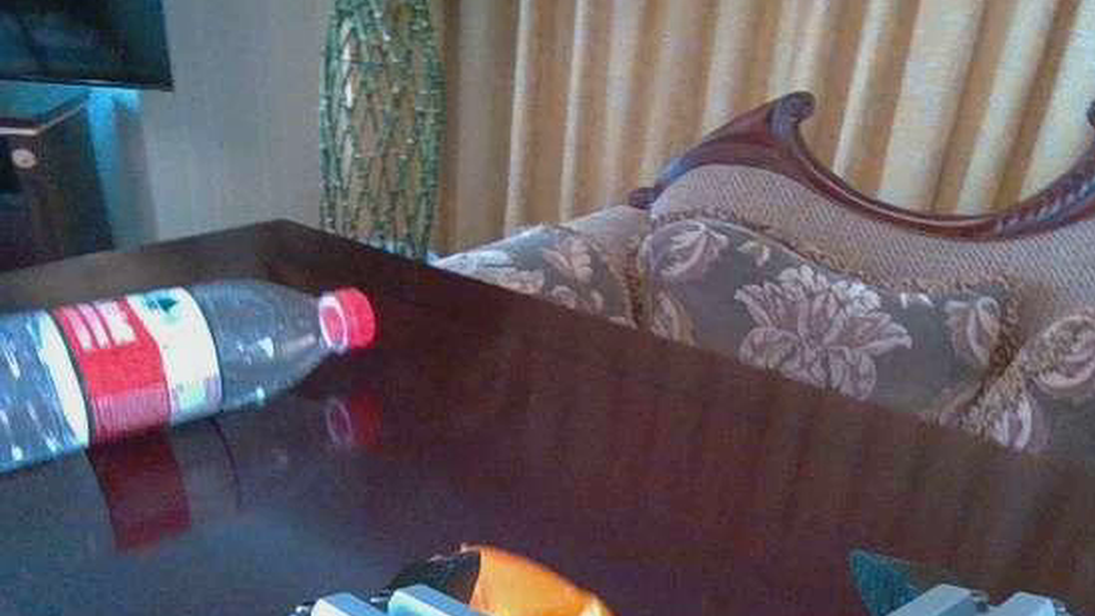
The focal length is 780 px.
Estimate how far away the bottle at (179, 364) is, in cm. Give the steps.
Real size ≈ 6.1 cm
Opposite edges: (161, 290), (193, 418)
Apparent size = √((193 − 161)² + (418 − 290)²) = 132 px
Distance from the camera = focal length × real size / apparent size = 780 × 6.1 / 132 = 36.0 cm
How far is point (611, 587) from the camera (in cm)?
30.7
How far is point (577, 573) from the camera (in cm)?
31.2
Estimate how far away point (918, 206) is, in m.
2.017
